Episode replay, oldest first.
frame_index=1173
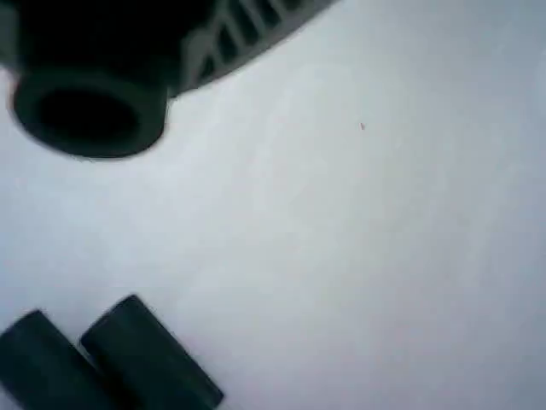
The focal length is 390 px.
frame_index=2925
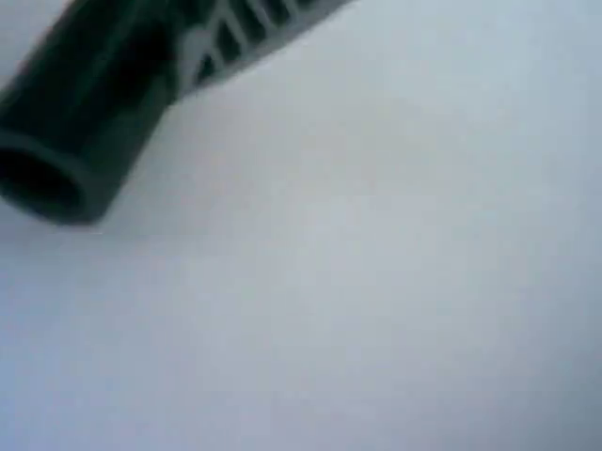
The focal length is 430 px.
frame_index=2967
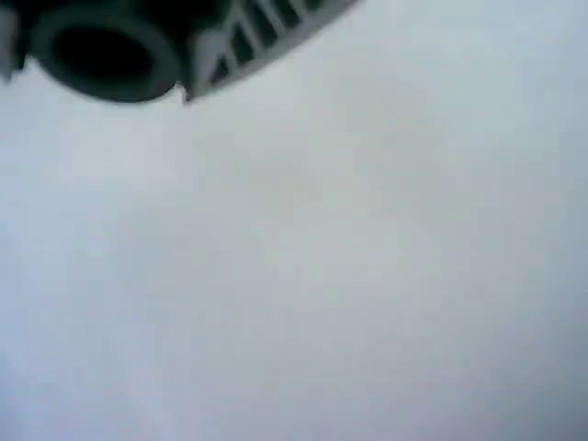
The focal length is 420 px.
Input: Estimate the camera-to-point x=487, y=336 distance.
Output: 186 millimetres
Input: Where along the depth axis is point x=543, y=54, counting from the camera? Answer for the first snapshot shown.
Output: 231 millimetres
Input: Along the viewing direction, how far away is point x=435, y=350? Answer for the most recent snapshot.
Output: 193 millimetres
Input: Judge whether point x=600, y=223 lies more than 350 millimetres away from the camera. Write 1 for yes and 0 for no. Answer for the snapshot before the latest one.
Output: 0
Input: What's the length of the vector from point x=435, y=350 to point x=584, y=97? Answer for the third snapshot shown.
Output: 119 millimetres
